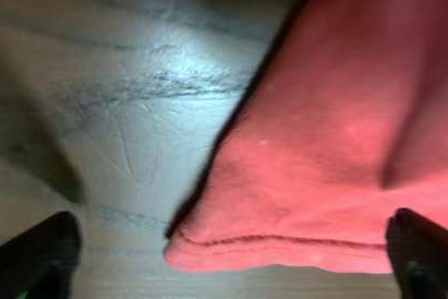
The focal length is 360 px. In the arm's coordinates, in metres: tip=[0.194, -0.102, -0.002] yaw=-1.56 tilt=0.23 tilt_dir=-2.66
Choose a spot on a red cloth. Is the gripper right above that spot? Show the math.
Red cloth: pixel (411, 112)
Going straight down, the gripper lands at: (227, 205)
Offset right in the image ≈ 0.046 m
Offset up in the image ≈ 0.030 m
Image right, in the arm's axes = (cos(yaw), sin(yaw)) = (cos(-1.56), sin(-1.56)) = (0.011, -1.000)
Image up, in the arm's axes = (-sin(yaw), cos(yaw)) = (1.000, 0.011)
Move = offset right · image right + offset up · image up = 0.046 · (0.011, -1.000) + 0.030 · (1.000, 0.011) = (0.031, -0.046) m
Goal = tip + move = (0.194, -0.102) + (0.031, -0.046) = (0.225, -0.148) m
Length of the move = √(0.031² + (-0.046)²) = 0.055 m
Lined up (within 0.02 m)? 0.055 ≥ 0.02, so no
